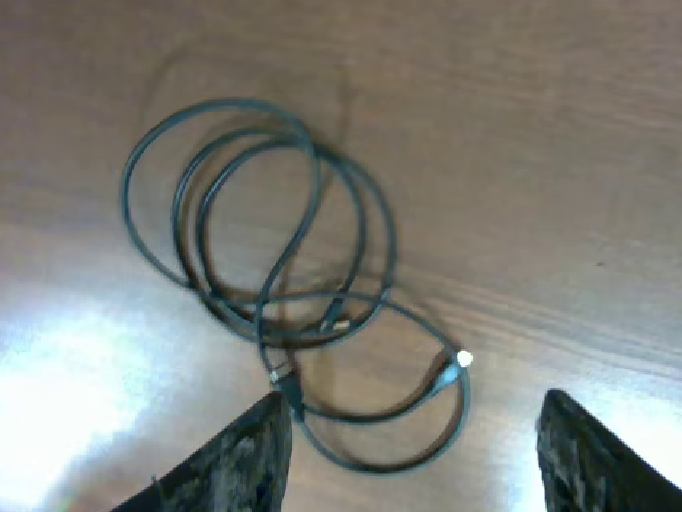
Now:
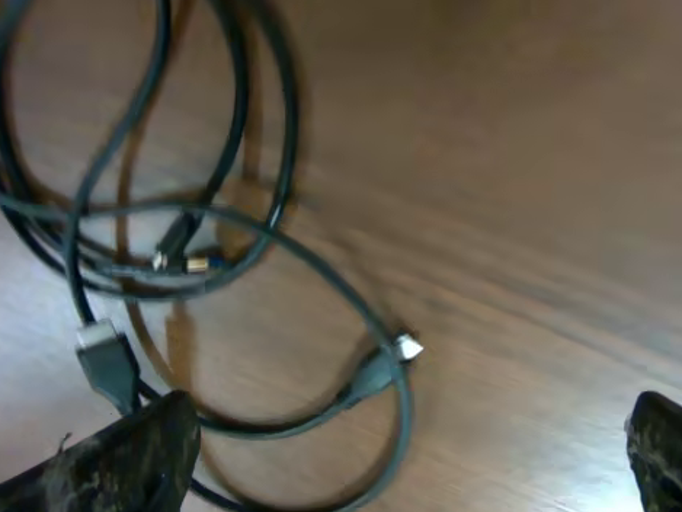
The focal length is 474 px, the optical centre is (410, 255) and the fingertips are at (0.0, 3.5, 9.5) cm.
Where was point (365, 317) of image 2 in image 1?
[442, 343]
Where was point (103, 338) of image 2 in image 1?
[285, 374]
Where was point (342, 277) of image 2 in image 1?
[426, 322]
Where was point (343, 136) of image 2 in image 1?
[421, 248]
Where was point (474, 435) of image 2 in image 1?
[503, 403]
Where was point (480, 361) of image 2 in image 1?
[503, 361]
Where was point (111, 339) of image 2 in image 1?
[287, 374]
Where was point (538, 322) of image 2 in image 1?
[530, 337]
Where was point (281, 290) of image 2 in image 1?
[387, 334]
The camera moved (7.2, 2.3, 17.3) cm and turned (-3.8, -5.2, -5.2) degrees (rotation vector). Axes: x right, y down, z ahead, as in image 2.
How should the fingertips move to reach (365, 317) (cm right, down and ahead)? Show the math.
Same point in image 1: (442, 343)
Lens distortion: small
Without the rotation = (442, 343) rotated by (3.8, 5.2, 5.2) degrees = (478, 316)
Disparity in x = 478 - 365 = 113 px
Pixels from centre = 478 - 410 = 68 px
Depth = (focal length * move right - pixels from centre * move ahead) / disparity = (474 * 7.2 - 68 * 17.3) / 113 = (3412.8 - 1176.4) / 113 = 2236.4 / 113 = 19.8 cm
Right of the camera = (x - centre x) * depth / focal length = (365 - 410) * 19.8 / 474 = -1.9 cm
Down from the camera = (y - centre y) * depth / focal length = (317 - 255) * 19.8 / 474 = 2.6 cm
Offset = (right, down, depth) - fingertips = (-1.9, 2.6, 19.8) - (0.0, 3.5, 9.5) = (-1.9, -0.9, 10.3) cm
Between the fingers? no
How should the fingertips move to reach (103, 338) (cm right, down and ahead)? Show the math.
Same point in image 1: (285, 374)
Lens distortion: small
Without the rotation = (285, 374) rotated by (3.8, 5.2, 5.2) degrees = (323, 330)
Disparity in x = 323 - 103 = 220 px
Pixels from centre = 323 - 410 = -87 px
Depth = (focal length * move right - pixels from centre * move ahead) / disparity = (474 * 7.2 - (-87) * 17.3) / 220 = (3412.8 - (-1505.1)) / 220 = 4917.9 / 220 = 22.4 cm
Right of the camera ≈ -14.7 cm
Down from the camera ≈ 4.0 cm
Offset = (right, down, depth) - fingertips = (-14.7, 4.0, 22.4) - (0.0, 3.5, 9.5) = (-14.7, 0.5, 12.9) cm
Between the fingers? no
